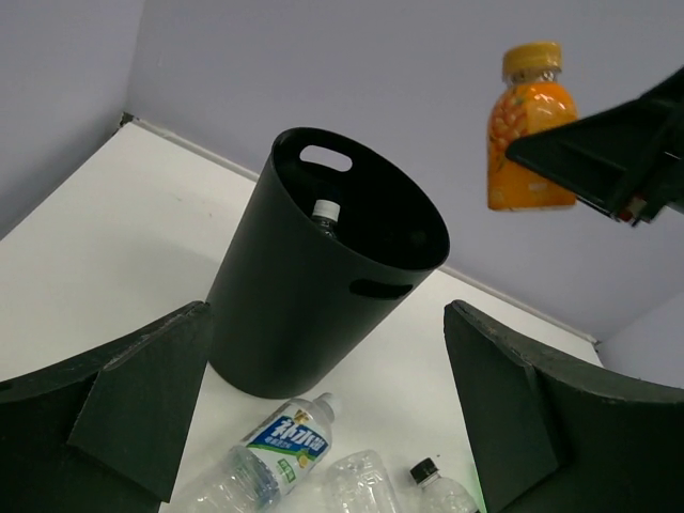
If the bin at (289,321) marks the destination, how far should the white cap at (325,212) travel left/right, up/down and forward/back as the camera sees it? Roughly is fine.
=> 3cm to the left; 11cm down; 11cm back
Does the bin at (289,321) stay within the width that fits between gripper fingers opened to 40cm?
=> yes
